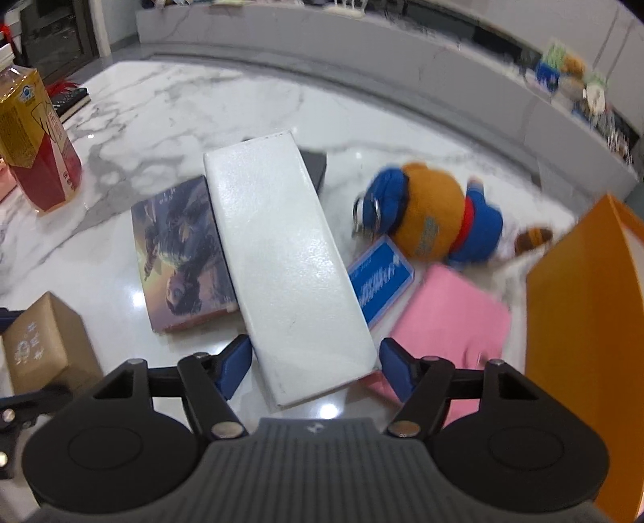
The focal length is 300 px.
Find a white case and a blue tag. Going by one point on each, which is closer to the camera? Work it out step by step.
White case: pixel (288, 266), depth: about 13.9 cm
Blue tag: pixel (380, 278), depth: about 19.8 cm
Compare the depths: 13.9 < 19.8
Answer: white case
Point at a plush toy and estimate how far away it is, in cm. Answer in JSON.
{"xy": [431, 227], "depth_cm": 18.6}
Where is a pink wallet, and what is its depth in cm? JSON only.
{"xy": [451, 318], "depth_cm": 17.9}
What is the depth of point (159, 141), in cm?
27.1
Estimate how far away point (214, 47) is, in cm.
137.3
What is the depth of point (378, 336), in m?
0.19
